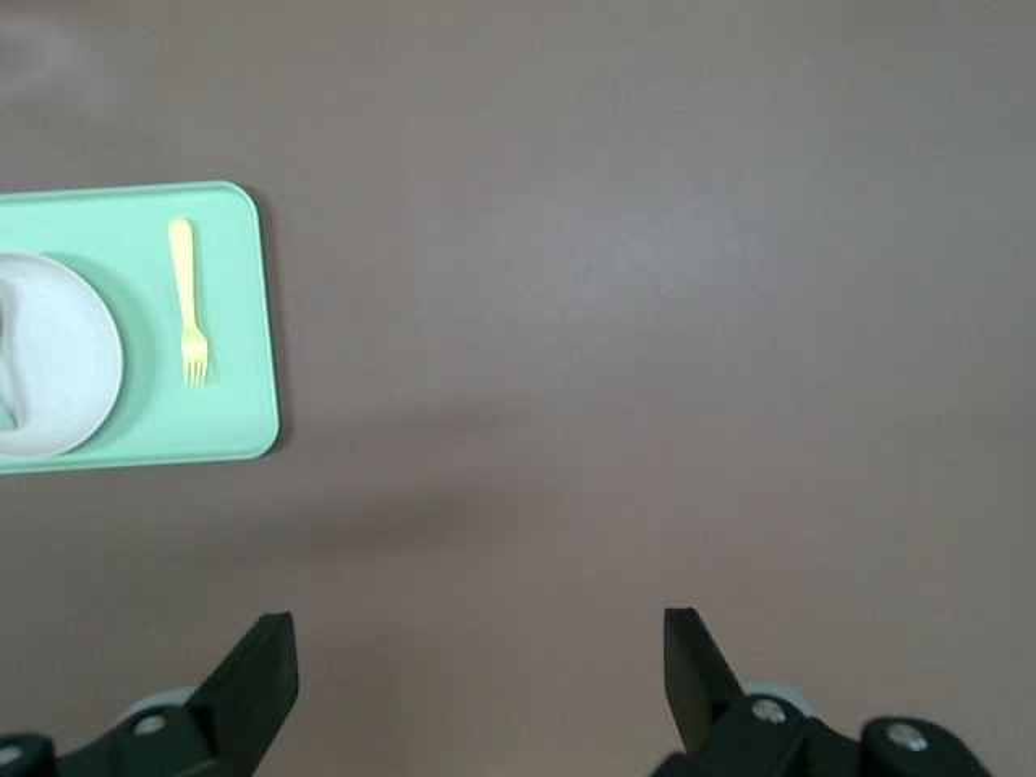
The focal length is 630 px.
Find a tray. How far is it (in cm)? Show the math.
Position in the image: (106, 233)
Edges: (122, 189), (140, 463)
Size in the image = sqrt((140 - 122)**2 + (463 - 189)**2) = 275 px
Real size ~ 26.7 cm
Depth = focal length * real size / size in the image = 630 * 26.7 / 275 = 61.2 cm
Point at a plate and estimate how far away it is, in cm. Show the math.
Position in the image: (59, 335)
Edges: (61, 264), (61, 454)
Size in the image = 454 - 264 = 190 px
Real size ~ 18.5 cm
Depth = focal length * real size / size in the image = 630 * 18.5 / 190 = 61.3 cm
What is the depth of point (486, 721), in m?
0.65
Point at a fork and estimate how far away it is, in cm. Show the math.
Position in the image: (182, 235)
Edges: (180, 219), (199, 384)
Size in the image = sqrt((199 - 180)**2 + (384 - 219)**2) = 166 px
Real size ~ 16.0 cm
Depth = focal length * real size / size in the image = 630 * 16.0 / 166 = 60.7 cm
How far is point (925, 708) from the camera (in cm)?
64.6
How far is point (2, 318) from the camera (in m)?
0.60
